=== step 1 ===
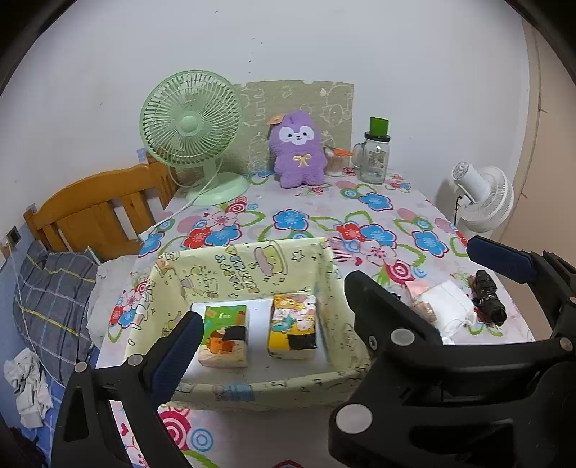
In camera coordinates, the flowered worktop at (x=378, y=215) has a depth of 44.9 cm.
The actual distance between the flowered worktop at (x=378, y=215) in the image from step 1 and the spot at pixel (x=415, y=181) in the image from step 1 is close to 46.0 cm.
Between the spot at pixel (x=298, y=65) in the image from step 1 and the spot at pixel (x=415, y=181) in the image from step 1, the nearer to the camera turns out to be the spot at pixel (x=298, y=65) in the image from step 1.
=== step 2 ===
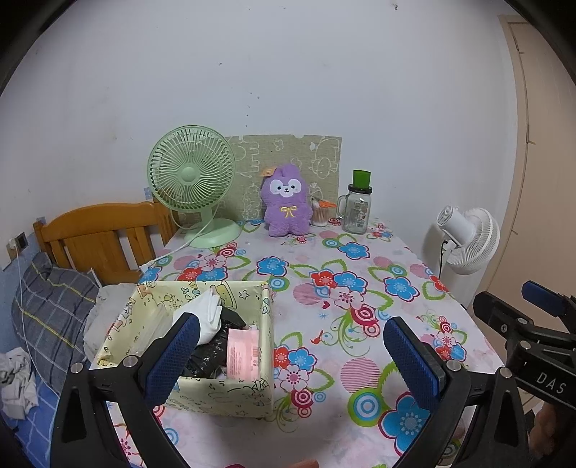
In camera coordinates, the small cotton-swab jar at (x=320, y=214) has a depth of 67.6 cm.
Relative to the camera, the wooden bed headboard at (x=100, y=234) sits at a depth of 65.0 cm.
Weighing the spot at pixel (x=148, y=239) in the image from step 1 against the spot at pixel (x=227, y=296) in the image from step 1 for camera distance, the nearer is the spot at pixel (x=227, y=296) in the image from step 1.
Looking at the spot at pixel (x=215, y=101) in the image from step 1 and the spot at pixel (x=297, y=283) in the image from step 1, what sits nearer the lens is the spot at pixel (x=297, y=283) in the image from step 1.
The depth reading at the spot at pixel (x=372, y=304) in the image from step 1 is 7.3 cm.
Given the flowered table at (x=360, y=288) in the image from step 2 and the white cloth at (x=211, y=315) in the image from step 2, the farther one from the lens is the flowered table.
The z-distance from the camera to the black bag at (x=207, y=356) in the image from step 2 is 22.5 cm.
